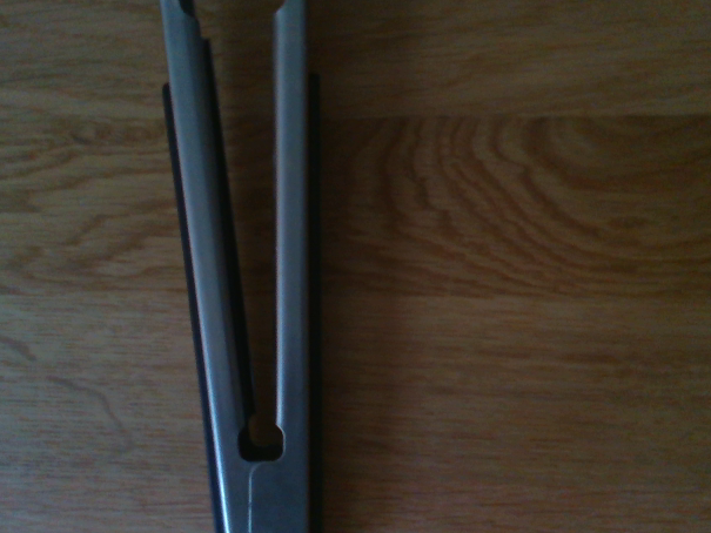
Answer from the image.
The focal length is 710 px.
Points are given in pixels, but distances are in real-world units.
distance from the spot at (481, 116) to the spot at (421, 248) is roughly 4 centimeters
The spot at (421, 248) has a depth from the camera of 20 centimeters.
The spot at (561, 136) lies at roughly 20 centimeters from the camera.
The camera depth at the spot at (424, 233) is 20 centimeters.
